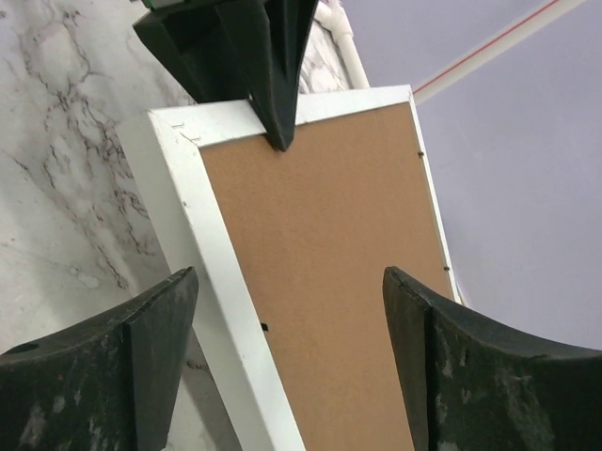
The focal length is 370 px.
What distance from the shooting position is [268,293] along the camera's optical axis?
0.599 feet

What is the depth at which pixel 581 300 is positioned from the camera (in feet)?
1.848

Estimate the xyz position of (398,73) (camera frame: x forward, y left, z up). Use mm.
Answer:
(640, -165, 270)

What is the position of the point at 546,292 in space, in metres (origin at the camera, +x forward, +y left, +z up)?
(0.590, -0.392, -0.104)

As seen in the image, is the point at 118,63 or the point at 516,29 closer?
the point at 118,63

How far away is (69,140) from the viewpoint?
0.794 feet

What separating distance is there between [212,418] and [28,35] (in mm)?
288

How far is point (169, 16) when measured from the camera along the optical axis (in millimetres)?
169

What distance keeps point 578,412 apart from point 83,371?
8.0cm

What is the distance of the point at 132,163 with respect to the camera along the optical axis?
15.3cm

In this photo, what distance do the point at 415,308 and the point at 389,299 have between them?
0.099 feet

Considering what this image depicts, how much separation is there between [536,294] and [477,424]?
64.0 cm

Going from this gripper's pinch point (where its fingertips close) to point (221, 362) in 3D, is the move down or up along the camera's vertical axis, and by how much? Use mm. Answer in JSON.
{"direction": "down", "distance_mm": 41}

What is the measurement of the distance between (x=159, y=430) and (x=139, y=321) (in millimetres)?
36

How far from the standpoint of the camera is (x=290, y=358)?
0.620ft

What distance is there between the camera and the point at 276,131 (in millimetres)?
192

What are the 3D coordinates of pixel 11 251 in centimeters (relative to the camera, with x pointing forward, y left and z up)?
(19.9, 16.0, -1.3)

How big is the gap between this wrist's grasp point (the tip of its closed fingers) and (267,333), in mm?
44

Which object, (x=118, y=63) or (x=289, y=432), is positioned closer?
(x=289, y=432)

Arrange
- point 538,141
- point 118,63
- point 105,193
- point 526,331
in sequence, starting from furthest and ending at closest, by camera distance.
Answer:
1. point 526,331
2. point 538,141
3. point 118,63
4. point 105,193

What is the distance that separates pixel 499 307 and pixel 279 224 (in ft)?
1.905

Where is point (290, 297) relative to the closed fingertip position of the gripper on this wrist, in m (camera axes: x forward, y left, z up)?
(0.048, 0.001, -0.017)

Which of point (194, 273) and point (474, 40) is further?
point (474, 40)

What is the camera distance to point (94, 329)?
0.285ft

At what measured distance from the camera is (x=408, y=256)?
347mm

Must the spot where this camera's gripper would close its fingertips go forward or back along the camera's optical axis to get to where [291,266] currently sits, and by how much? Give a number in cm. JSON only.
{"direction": "forward", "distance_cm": 5.2}

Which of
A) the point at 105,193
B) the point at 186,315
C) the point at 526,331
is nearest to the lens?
the point at 186,315
